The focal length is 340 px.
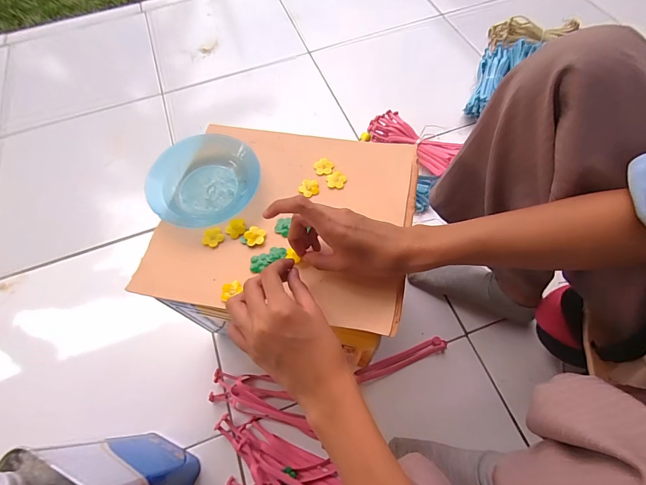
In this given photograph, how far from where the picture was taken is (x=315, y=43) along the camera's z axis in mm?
1203

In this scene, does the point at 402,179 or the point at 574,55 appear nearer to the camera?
the point at 574,55

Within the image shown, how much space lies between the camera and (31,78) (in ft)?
3.441

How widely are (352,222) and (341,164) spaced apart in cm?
13.3

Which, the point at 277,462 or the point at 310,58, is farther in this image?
the point at 310,58

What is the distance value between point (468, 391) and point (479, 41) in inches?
37.04

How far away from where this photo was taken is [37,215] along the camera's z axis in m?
0.789

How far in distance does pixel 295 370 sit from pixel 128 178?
2.779 ft

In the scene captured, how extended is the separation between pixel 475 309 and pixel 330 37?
1.059m

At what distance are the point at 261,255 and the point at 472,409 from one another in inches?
15.56

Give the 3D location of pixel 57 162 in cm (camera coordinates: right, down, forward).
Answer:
(-62.5, -18.8, 80.1)

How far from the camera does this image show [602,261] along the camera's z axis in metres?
0.290

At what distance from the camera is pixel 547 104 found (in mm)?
299

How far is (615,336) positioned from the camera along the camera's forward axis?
398mm

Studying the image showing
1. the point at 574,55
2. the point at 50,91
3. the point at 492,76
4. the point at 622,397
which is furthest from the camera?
the point at 50,91

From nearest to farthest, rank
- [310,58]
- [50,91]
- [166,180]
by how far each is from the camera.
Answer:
[166,180], [310,58], [50,91]

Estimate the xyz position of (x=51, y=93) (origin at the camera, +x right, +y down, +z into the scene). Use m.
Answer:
(-0.876, -0.481, 1.098)

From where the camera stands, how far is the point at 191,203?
402 millimetres

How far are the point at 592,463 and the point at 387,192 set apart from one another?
0.292 meters

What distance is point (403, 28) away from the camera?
35.92 inches

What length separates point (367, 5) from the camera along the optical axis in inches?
43.92

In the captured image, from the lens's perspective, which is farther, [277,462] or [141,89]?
[141,89]

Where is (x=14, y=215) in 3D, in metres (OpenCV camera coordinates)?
(-0.686, -0.061, 0.756)
